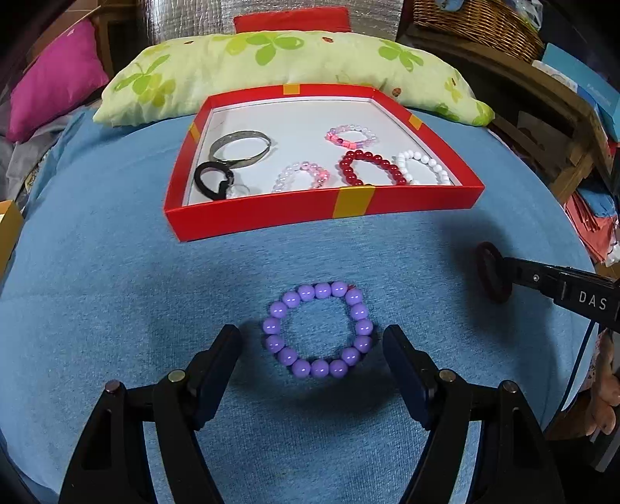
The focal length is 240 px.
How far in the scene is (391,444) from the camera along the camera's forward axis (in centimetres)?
9.5

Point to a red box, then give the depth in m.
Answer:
(255,223), 0.156 m

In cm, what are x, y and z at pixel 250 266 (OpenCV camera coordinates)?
(-3.7, 0.0, 14.5)

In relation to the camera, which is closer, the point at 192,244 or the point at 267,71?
the point at 192,244

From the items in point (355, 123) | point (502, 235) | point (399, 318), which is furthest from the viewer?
point (355, 123)

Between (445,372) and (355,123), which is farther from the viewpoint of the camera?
(355,123)

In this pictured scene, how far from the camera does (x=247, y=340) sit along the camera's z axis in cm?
12.1

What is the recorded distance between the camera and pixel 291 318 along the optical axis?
0.129 metres

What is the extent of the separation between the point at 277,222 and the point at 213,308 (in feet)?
0.232

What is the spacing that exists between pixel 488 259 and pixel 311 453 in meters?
0.192

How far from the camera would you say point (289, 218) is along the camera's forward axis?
15.9 centimetres

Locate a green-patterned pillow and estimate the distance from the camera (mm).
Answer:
(294,65), 264 mm

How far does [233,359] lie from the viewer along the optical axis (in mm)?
101

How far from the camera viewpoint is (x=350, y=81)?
11.43 inches

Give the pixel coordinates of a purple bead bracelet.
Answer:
(319, 329)

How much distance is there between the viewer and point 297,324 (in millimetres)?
127

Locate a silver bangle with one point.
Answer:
[240, 148]

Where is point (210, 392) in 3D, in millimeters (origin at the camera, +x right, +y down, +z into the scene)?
(-37, 46, 73)

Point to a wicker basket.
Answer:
(481, 23)

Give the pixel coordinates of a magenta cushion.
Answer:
[54, 77]

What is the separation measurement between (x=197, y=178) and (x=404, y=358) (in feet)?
0.646

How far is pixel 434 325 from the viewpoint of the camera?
129 millimetres

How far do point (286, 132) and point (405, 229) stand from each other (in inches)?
6.62
